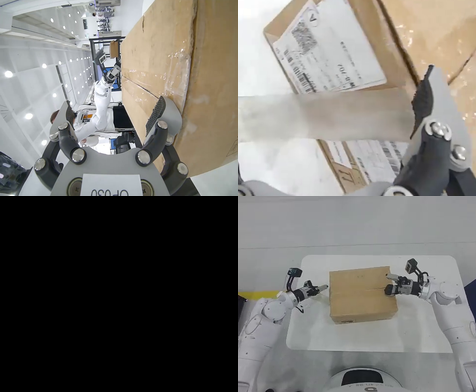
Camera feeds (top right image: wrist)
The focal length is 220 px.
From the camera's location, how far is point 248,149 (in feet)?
0.735

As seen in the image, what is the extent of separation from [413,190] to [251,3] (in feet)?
0.825

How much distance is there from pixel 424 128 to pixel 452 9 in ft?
0.514

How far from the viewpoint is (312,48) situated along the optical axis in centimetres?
19.6

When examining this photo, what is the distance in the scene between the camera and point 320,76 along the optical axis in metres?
0.210

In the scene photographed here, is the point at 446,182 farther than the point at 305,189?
No

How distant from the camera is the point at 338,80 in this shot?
7.70 inches

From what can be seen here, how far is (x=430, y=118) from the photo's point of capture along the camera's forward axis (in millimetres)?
100

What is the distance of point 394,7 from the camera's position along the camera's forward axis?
143mm

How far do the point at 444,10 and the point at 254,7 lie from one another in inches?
7.94

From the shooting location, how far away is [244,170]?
0.722 feet

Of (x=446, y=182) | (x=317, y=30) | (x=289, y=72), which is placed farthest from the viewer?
(x=289, y=72)

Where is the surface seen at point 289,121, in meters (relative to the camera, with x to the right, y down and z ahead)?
(-0.076, 0.027, 0.248)

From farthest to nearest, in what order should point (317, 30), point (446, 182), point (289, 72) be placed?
point (289, 72)
point (317, 30)
point (446, 182)

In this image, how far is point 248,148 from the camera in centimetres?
22.4

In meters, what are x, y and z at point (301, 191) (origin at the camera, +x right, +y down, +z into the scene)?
(-0.063, 0.105, 0.261)

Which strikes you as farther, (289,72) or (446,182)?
(289,72)

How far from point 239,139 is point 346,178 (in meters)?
0.128

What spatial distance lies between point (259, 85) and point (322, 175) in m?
0.133

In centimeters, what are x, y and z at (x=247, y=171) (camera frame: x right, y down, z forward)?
(-11.0, 7.6, 22.2)

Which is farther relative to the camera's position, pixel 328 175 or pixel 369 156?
pixel 328 175

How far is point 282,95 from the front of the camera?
0.815 ft

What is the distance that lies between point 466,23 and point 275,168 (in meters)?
0.243
